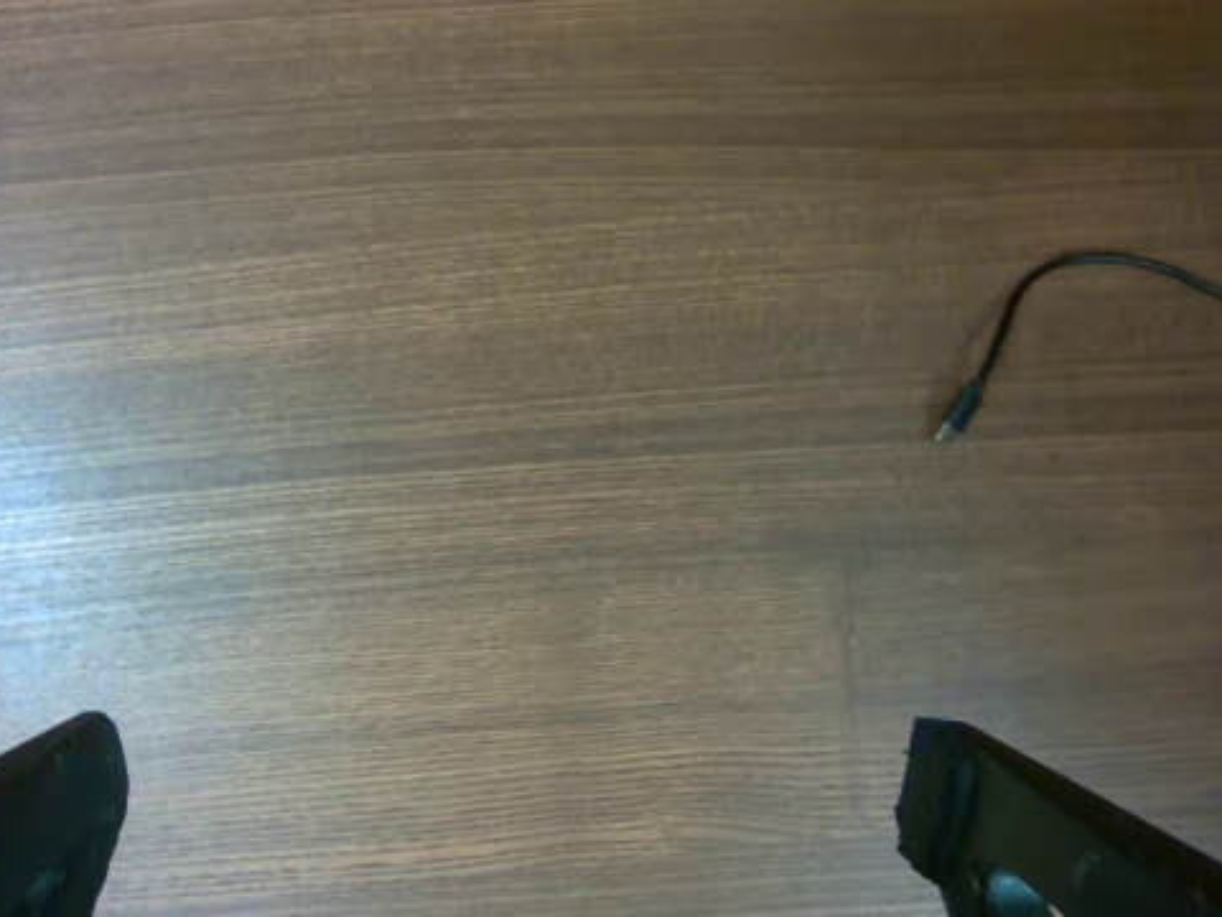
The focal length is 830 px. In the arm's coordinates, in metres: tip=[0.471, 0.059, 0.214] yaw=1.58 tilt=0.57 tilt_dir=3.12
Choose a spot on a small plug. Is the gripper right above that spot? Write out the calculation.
Small plug: pixel (968, 398)
Going straight down, the gripper lands at: (514, 631)
Offset right in the image: about 0.177 m
Offset up in the image: about 0.090 m
Image right, in the arm's axes = (cos(yaw), sin(yaw)) = (cos(1.58), sin(1.58)) = (-0.009, 1.000)
Image up, in the arm's axes = (-sin(yaw), cos(yaw)) = (-1.000, -0.009)
Move = offset right * image right + offset up * image up = 0.177 * (-0.009, 1.000) + 0.090 * (-1.000, -0.009) = (-0.092, 0.176) m
Goal = tip + move = (0.471, 0.059) + (-0.092, 0.176) = (0.379, 0.235) m
Distance to move = sqrt((-0.092)^2 + 0.176^2) = 0.199 m
Lined up (within 0.02 m)? 0.199 >= 0.02, so no
